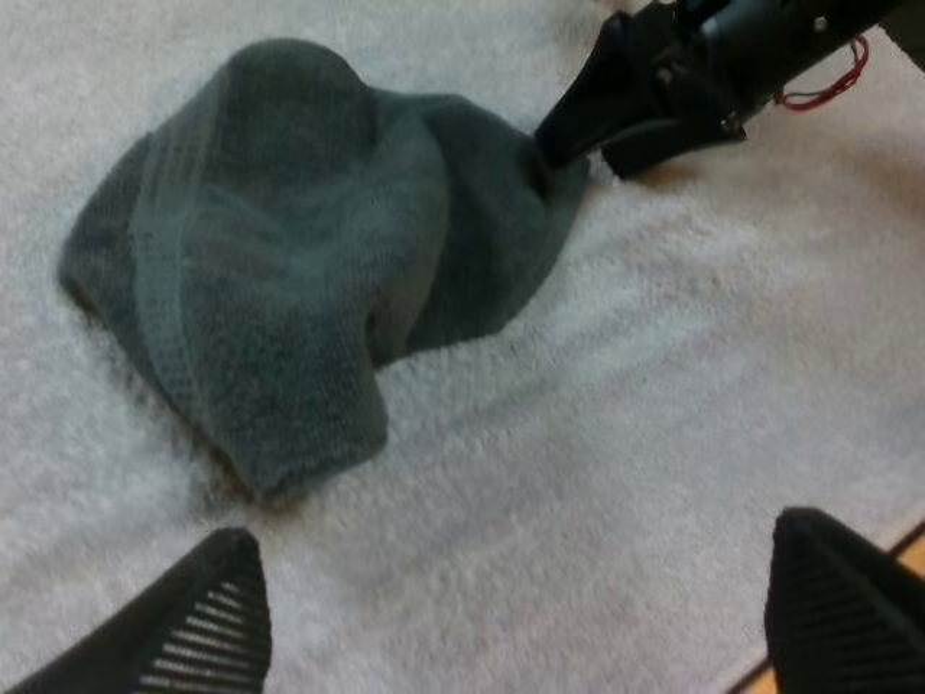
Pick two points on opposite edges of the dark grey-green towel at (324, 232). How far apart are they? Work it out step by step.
Actual size ≈ 15.7 cm
Edge pixels: (192, 100), (438, 346)
Apparent size = √((438 - 192)² + (346 - 100)²) = 348 px
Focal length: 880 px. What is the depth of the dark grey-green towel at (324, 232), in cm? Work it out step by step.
Depth = focal length · actual size / apparent size = 880 · 15.7 / 348 = 39.7 cm
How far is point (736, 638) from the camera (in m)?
0.38
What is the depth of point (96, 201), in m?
0.37
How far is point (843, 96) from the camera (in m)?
0.58
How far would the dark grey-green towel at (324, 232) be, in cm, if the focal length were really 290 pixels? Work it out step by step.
Depth = focal length · actual size / apparent size = 290 · 15.7 / 348 = 13.1 cm
